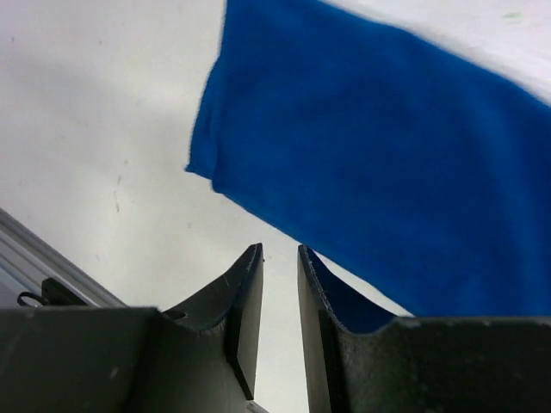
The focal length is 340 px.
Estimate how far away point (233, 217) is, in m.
0.29
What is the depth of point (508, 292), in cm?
19.9
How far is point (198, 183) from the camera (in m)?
0.30
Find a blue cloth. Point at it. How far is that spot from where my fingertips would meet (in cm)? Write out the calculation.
Where the fingertips would meet: pixel (279, 252), depth: about 14.9 cm
Blue cloth: pixel (394, 155), depth: about 20.9 cm
Forward = object depth - fingertip depth = 20.9 - 14.9 = 6.0 cm
Right of the fingertips: about 7.1 cm
Down from the fingertips: about -5.3 cm
Total distance = sqrt(forward^2 + right^2 + down^2) = sqrt(6.0^2 + 7.1^2 + (-5.3)^2) = 10.7 cm
